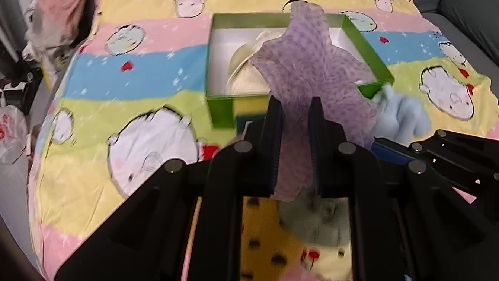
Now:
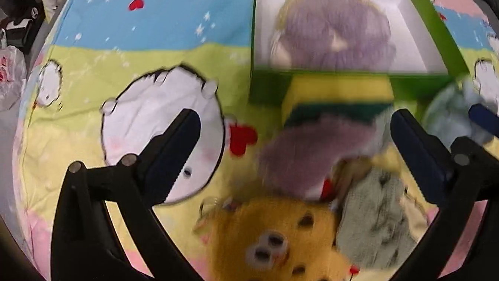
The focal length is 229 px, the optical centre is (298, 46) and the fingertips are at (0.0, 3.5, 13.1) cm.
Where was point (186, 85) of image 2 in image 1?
[168, 120]
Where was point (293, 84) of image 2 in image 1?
[234, 106]
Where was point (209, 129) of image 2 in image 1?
[186, 148]
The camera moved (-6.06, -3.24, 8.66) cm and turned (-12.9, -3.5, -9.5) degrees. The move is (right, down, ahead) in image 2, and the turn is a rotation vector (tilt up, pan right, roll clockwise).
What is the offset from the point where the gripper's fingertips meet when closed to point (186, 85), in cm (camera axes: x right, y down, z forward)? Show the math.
Same point in image 1: (168, 120)
Lens distortion: too large to triangulate
Depth ≈ 22.5 cm
Right of the camera ≈ -12.1 cm
Down from the camera ≈ 4.3 cm
Offset = (right, down, depth) - fingertips = (-12.1, 4.3, 22.5) - (0.0, 3.5, 13.1) = (-12.1, 0.8, 9.4) cm
Is that point where the fingertips would close? no
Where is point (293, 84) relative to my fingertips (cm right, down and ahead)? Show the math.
Same point in image 1: (234, 106)
Lens distortion: too large to triangulate
Depth ≈ 18.1 cm
Right of the camera = (x - centre x) × depth / focal length = (293 - 298) × 18.1 / 229 = -0.4 cm
Down from the camera = (y - centre y) × depth / focal length = (84 - 46) × 18.1 / 229 = 3.0 cm
Offset = (right, down, depth) - fingertips = (-0.4, 3.0, 18.1) - (0.0, 3.5, 13.1) = (-0.4, -0.5, 5.0) cm
Is that point where the fingertips would close? no
